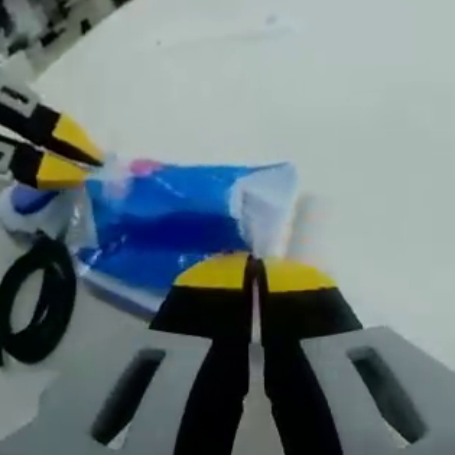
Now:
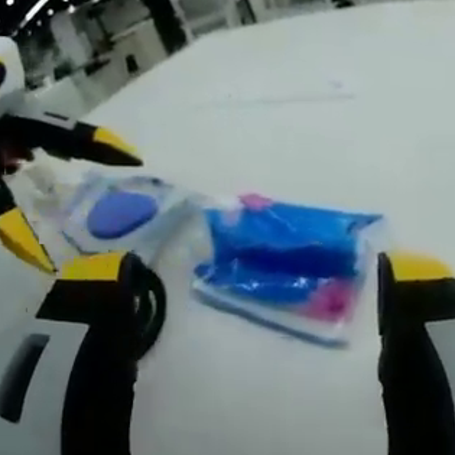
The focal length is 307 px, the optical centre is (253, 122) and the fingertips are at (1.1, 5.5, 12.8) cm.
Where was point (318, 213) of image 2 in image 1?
[209, 173]
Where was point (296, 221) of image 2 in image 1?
[185, 186]
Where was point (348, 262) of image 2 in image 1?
[234, 228]
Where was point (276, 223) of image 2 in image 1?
[163, 190]
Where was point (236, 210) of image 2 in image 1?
[123, 179]
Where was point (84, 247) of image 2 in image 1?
[9, 226]
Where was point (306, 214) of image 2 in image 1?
[195, 176]
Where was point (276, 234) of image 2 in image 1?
[163, 204]
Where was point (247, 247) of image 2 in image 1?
[130, 223]
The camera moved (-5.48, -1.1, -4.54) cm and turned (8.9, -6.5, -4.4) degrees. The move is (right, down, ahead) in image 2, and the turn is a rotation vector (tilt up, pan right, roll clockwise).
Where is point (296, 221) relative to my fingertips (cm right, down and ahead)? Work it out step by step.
Match in image 1: (185, 186)
Lens distortion: small
Corrected for the turn = (185, 186) rotated by (-8.9, 6.5, 4.4) degrees = (212, 232)
Shift in x = 212 - 296 = -84 px
Pixels from centre = 212 - 253 = -41 px
Depth = (focal length · move right - pixels from centre · move ahead) / shift = (307 · (-5.48) - (-41) · (-4.54)) / (-84) = (-1682.36 - 186.14) / (-84) = -1868.5 / (-84) = 22.2 cm
Right of the camera ≈ 3.3 cm
Down from the camera ≈ 7.5 cm
Offset = (right, down, depth) - fingertips = (3.3, 7.5, 22.2) - (1.1, 5.5, 12.8) = (2.2, 2.0, 9.4) cm
Is that point where the fingertips would close? no
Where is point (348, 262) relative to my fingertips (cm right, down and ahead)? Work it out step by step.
Match in image 1: (234, 228)
Lens distortion: too large to triangulate
Depth ≈ 16.6 cm
Right of the camera ≈ 5.8 cm
Down from the camera ≈ 8.4 cm
Offset = (right, down, depth) - fingertips = (5.8, 8.4, 16.6) - (1.1, 5.5, 12.8) = (4.7, 2.9, 3.8) cm
Is that point where the fingertips would close? no
